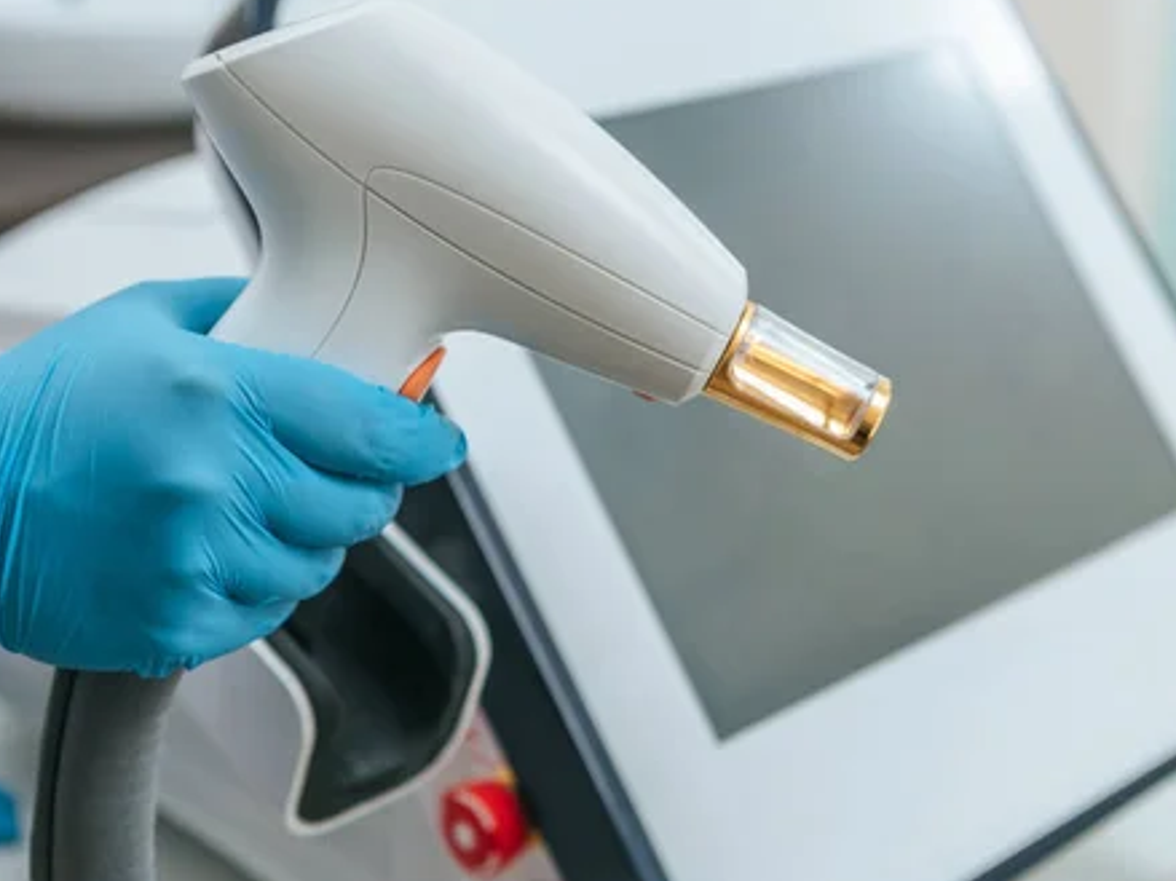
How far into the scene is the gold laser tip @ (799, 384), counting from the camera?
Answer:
approximately 77.8 centimetres
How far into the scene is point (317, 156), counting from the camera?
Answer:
approximately 75.9 centimetres
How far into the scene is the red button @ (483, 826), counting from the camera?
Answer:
approximately 91.4 centimetres
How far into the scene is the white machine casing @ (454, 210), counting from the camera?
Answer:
approximately 76.0 centimetres
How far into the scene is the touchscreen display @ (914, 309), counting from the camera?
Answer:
approximately 105.6 centimetres
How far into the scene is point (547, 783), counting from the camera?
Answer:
approximately 90.6 centimetres
